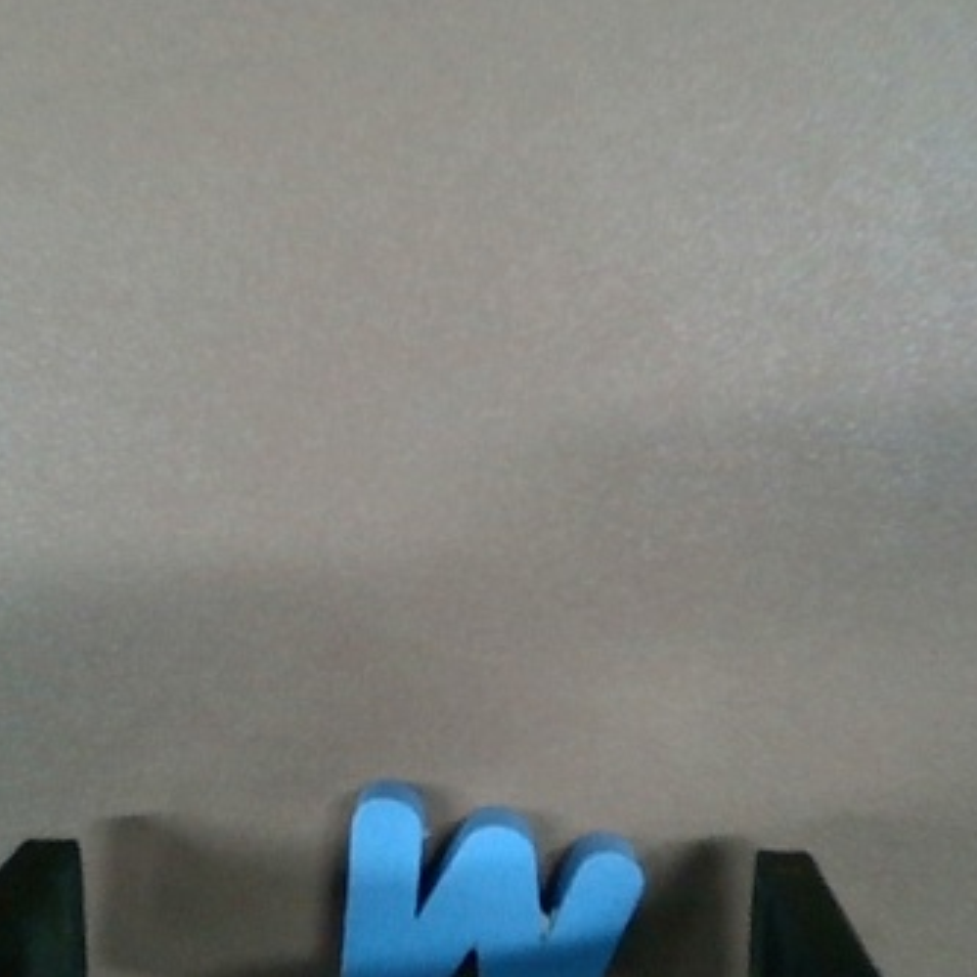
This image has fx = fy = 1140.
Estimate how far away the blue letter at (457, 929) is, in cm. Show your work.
Actual size ≈ 3.5 cm
Endpoints: (347, 903), (607, 966)
Apparent size = √((607 - 347)² + (966 - 903)²) = 268 px
Depth = focal length · actual size / apparent size = 1140 · 3.5 / 268 = 14.9 cm
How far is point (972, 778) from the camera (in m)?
0.155
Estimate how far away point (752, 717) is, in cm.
15.4
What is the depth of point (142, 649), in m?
0.153
